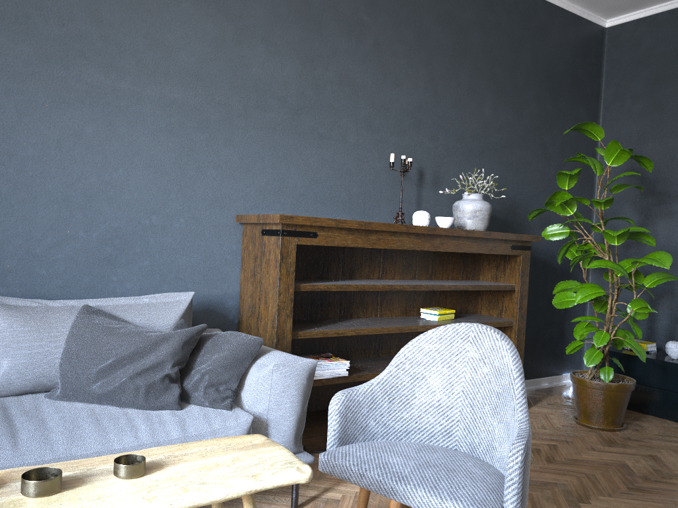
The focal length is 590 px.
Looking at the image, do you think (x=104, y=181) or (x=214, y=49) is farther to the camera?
(x=214, y=49)

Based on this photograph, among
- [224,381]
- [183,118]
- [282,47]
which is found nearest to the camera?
[224,381]

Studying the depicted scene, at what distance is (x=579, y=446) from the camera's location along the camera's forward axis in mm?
3253

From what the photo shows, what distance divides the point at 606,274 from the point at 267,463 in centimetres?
317

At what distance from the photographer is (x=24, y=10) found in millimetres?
2438

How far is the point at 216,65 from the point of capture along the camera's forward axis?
293 centimetres

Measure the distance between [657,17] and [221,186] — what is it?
12.2 ft

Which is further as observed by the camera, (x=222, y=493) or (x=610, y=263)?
(x=610, y=263)

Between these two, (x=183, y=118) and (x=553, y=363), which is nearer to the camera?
(x=183, y=118)

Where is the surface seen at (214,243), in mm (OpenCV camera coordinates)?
(-633, -100, 2979)

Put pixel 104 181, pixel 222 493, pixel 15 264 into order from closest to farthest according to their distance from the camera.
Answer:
pixel 222 493, pixel 15 264, pixel 104 181

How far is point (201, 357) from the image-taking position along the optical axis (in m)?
2.26

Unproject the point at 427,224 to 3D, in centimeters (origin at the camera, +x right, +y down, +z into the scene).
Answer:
(52, -23, 347)

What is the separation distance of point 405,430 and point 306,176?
1720 millimetres

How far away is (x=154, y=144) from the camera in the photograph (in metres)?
2.78

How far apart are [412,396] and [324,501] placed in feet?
2.44

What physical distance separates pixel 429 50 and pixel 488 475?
112 inches

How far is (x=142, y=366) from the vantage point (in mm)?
2105

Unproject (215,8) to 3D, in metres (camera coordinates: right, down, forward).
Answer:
(-0.61, -1.26, 2.91)

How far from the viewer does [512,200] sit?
14.1 ft

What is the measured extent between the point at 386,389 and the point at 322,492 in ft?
2.56

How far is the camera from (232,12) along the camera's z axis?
9.72ft

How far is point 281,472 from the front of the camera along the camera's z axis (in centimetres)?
128
